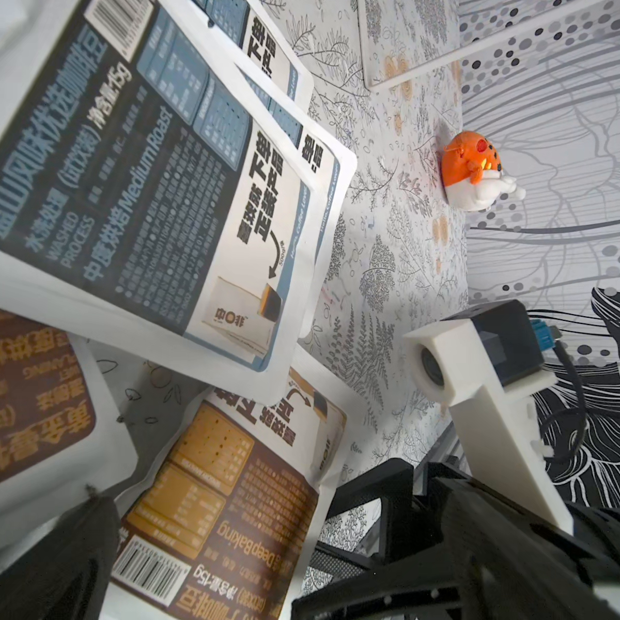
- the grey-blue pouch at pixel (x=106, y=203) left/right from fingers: 1.6 in left
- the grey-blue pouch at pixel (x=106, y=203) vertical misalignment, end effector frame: 2.8 in up
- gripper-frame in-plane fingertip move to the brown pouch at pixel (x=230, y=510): 0.6 in left, then 0.9 in down
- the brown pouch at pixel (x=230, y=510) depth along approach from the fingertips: 0.6 in
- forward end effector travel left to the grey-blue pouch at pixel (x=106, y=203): 0.9 in
